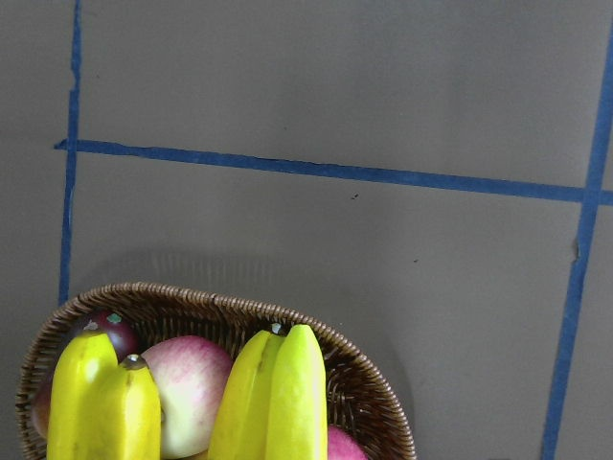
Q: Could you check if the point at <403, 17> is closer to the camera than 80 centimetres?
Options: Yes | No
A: Yes
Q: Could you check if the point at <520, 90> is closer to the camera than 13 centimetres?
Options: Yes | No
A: No
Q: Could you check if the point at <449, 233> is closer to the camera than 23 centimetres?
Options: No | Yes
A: No
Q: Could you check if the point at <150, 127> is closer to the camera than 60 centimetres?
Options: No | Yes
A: Yes
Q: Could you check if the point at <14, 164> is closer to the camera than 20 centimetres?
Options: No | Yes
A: No
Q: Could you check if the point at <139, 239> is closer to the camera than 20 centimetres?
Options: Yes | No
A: No
